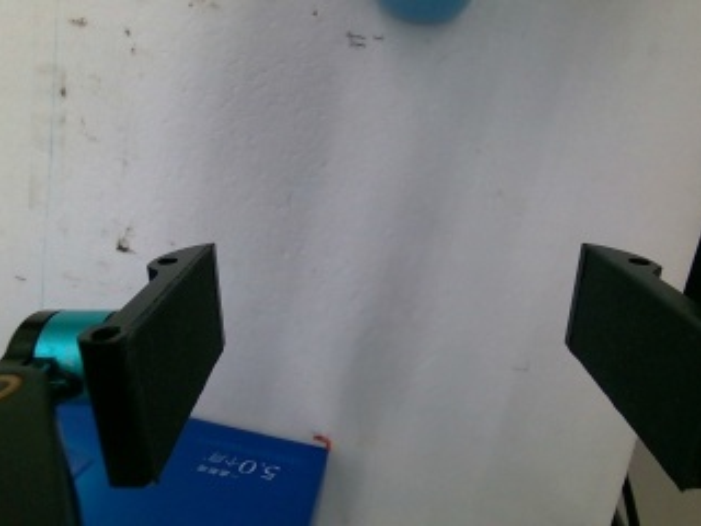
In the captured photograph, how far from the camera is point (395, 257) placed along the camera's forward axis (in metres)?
0.217

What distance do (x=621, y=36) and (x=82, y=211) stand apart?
252 millimetres

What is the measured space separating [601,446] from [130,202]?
0.251m

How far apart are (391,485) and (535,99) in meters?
0.193

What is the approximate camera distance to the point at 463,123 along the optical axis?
20.5cm

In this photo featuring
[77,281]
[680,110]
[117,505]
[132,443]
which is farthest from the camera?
[77,281]

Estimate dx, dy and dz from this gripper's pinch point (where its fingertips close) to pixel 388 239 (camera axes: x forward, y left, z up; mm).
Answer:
(102, -7, 18)

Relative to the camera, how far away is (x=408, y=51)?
0.663 ft

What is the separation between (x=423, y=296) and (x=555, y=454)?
100 millimetres

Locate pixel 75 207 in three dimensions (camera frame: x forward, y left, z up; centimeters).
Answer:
(22.8, 13.1, 2.7)

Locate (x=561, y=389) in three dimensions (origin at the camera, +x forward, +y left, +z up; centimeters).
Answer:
(22.0, -9.9, -5.9)

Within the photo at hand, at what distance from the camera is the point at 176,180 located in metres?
0.221

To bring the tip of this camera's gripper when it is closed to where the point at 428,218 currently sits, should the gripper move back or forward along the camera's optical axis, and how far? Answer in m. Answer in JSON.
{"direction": "forward", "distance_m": 0.099}

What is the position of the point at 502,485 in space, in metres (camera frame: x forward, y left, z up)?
(0.231, -0.075, -0.109)

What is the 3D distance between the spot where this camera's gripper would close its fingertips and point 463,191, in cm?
11.1

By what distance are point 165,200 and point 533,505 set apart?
23.1cm

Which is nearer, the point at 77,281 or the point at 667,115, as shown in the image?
the point at 667,115

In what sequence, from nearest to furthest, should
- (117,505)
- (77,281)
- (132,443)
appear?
(132,443)
(117,505)
(77,281)

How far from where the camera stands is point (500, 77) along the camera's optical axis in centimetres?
20.0

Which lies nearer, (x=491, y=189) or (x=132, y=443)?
(x=132, y=443)

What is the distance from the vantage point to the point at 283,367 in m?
0.231

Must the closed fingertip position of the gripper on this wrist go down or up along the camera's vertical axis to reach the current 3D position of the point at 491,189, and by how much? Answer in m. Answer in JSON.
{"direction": "up", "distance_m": 0.040}

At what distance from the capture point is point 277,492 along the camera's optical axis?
19.8 cm

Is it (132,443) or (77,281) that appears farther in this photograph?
(77,281)

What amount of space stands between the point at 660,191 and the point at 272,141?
170 mm

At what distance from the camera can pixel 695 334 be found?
0.232ft

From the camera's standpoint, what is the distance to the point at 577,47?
196mm
